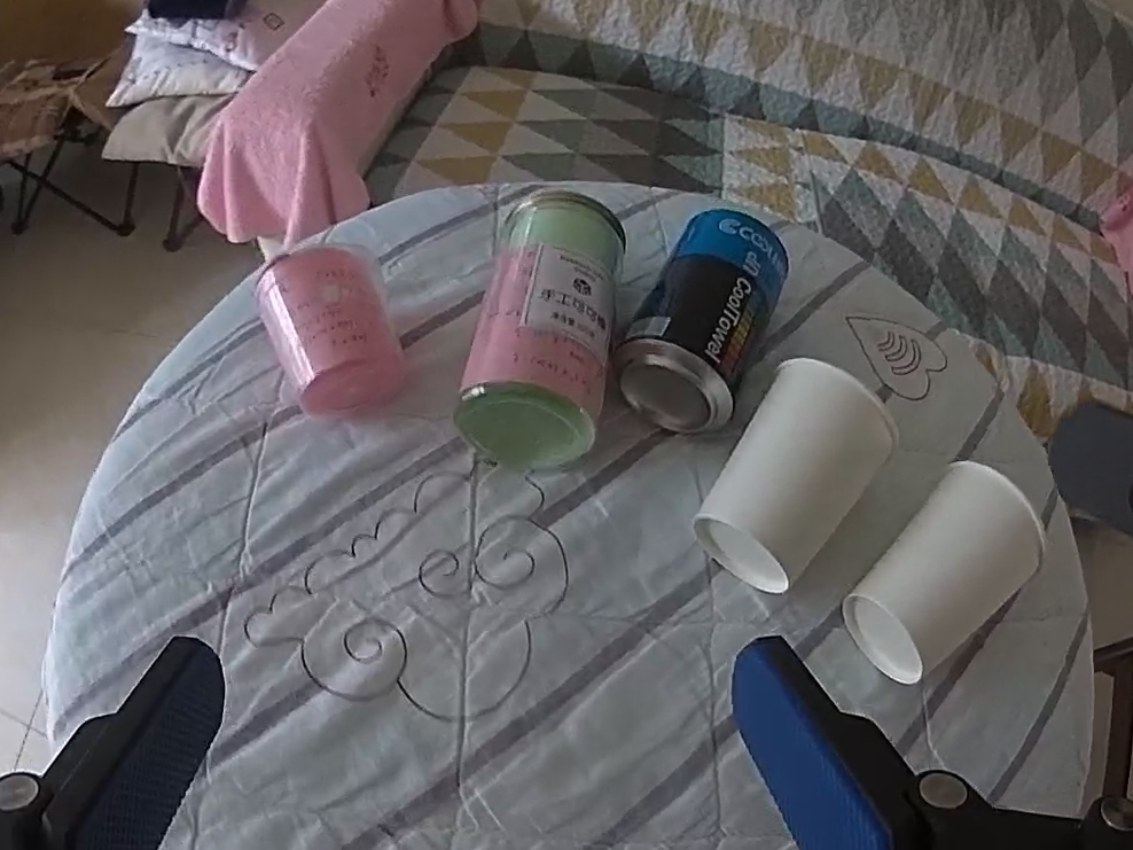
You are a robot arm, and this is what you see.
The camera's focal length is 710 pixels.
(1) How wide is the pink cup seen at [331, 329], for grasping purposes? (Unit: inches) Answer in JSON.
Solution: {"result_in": 2.3}
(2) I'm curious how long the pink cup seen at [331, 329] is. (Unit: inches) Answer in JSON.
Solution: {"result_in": 3.4}
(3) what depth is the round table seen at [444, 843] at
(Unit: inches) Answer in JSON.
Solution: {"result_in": 10.1}
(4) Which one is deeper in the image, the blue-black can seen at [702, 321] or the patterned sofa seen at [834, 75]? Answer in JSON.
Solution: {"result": "patterned sofa"}
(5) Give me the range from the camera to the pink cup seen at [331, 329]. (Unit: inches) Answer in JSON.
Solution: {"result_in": 12.7}
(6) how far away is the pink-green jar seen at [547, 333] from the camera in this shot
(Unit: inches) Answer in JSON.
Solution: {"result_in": 12.2}
